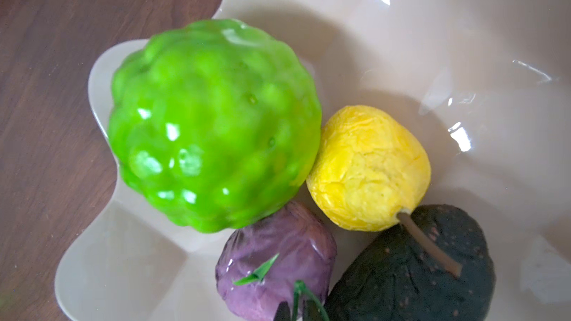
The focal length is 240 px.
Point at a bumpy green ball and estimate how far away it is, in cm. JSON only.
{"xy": [216, 118], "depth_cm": 7.2}
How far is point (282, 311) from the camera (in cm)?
8.4
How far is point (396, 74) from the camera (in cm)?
10.5
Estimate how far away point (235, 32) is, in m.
0.088
